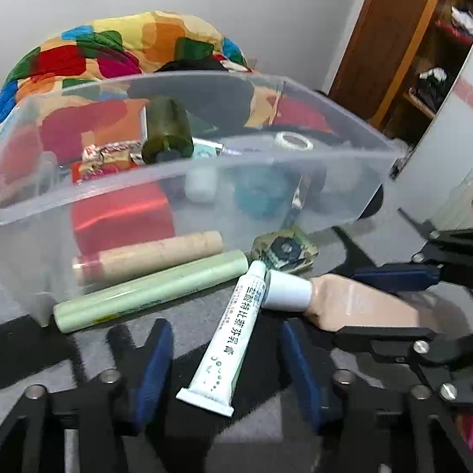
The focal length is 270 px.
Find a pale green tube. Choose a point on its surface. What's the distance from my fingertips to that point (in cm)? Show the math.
Where the fingertips would meet: at (227, 327), depth ≈ 13.1 cm
Pale green tube: at (150, 292), depth ≈ 12.4 cm
Forward = object depth - fingertip depth = 12.4 - 13.1 = -0.7 cm
Right of the fingertips ≈ -3.7 cm
Down from the fingertips ≈ -1.8 cm
Distance = sqrt(forward^2 + right^2 + down^2) = sqrt((-0.7)^2 + (-3.7)^2 + (-1.8)^2) = 4.2 cm
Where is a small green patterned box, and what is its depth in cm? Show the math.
Position in the image: (284, 251)
Edges: (259, 236), (314, 260)
Apparent size = sqrt((314 - 259)^2 + (260 - 236)^2) = 60 px
Physical size ≈ 3.8 cm
Distance from the camera = focal length * physical size / apparent size = 270 * 3.8 / 60 = 17.1 cm
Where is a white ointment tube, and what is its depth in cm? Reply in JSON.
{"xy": [228, 338], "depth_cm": 11.8}
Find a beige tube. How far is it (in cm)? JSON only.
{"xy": [353, 301], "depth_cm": 13.9}
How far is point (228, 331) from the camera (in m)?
0.120
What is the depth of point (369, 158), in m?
0.140
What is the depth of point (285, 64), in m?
1.717
